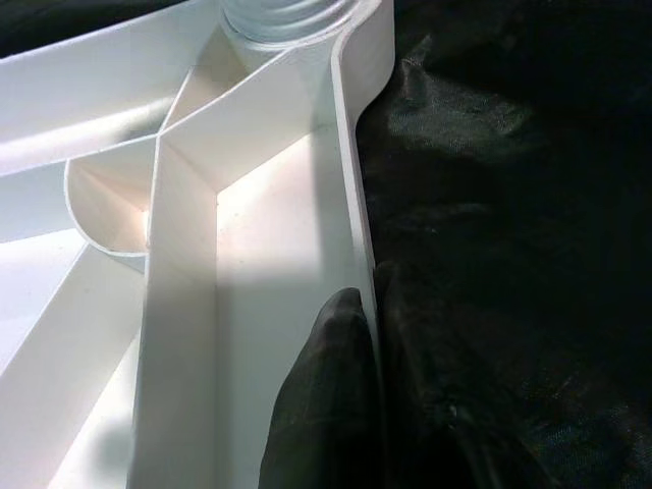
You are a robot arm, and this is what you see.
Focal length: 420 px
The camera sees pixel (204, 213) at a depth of 0.152 m.
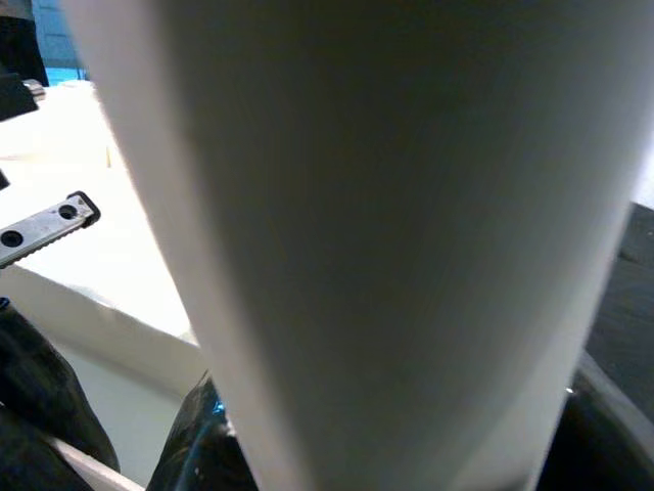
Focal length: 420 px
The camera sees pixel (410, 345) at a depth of 0.050 m.
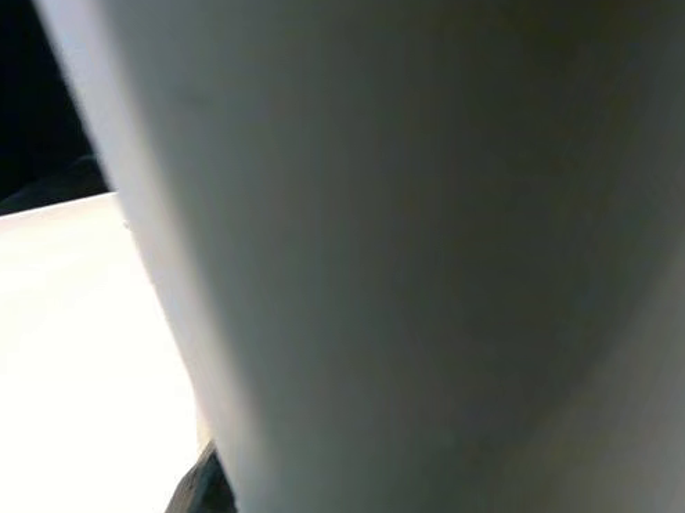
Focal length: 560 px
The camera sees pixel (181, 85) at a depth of 0.043 m.
